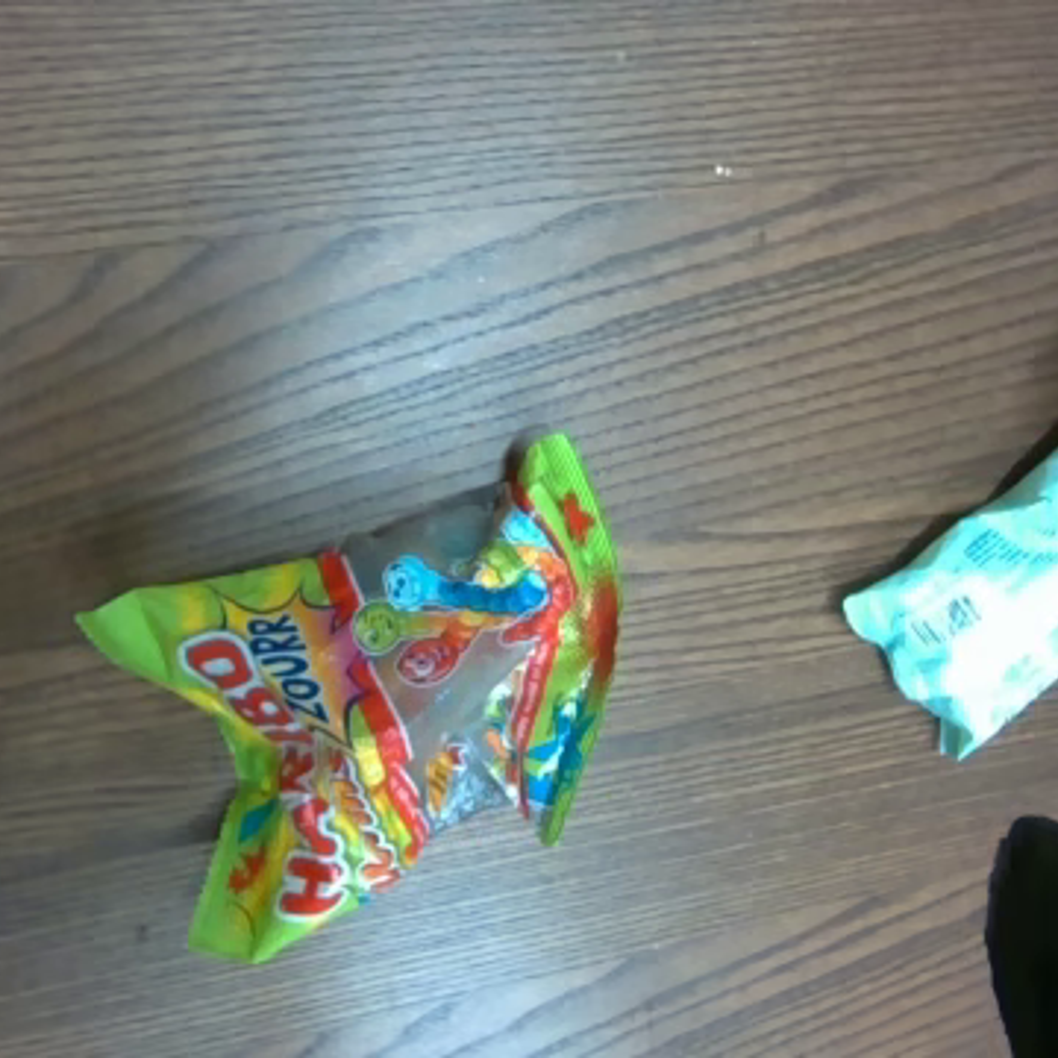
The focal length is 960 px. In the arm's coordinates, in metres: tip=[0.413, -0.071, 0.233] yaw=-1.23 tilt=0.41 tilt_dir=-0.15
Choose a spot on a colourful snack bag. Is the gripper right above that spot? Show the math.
Colourful snack bag: at (395, 662)
Where the gripper would land: (338, 574)
Offset right in the image ≈ 0.015 m
Offset up in the image ≈ -0.026 m
Image right, in the arm's axes = (cos(yaw), sin(yaw)) = (cos(-1.23), sin(-1.23)) = (0.334, -0.942)
Image up, in the arm's axes = (-sin(yaw), cos(yaw)) = (0.942, 0.334)
Move = offset right × image right + offset up × image up = 0.015 × (0.334, -0.942) + (-0.026) × (0.942, 0.334) = (-0.019, -0.023) m
Goal = tip + move = (0.413, -0.071) + (-0.019, -0.023) = (0.394, -0.094) m
Distance to move = √((-0.019)² + (-0.023)²) = 0.030 m
Lined up (within 0.02 m)? 0.030 ≥ 0.02, so no
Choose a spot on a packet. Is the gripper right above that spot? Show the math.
Packet: at (1003, 606)
Where the gripper would land: (338, 574)
Offset right in the image ≈ 0.246 m
Offset up in the image ≈ -0.018 m
Image right, in the arm's axes = (cos(yaw), sin(yaw)) = (cos(-1.23), sin(-1.23)) = (0.334, -0.942)
Image up, in the arm's axes = (-sin(yaw), cos(yaw)) = (0.942, 0.334)
Move = offset right × image right + offset up × image up = 0.246 × (0.334, -0.942) + (-0.018) × (0.942, 0.334) = (0.065, -0.238) m
Goal = tip + move = (0.413, -0.071) + (0.065, -0.238) = (0.478, -0.309) m
Distance to move = √(0.065² + (-0.238)²) = 0.247 m
Lined up (within 0.02 m)? 0.247 ≥ 0.02, so no
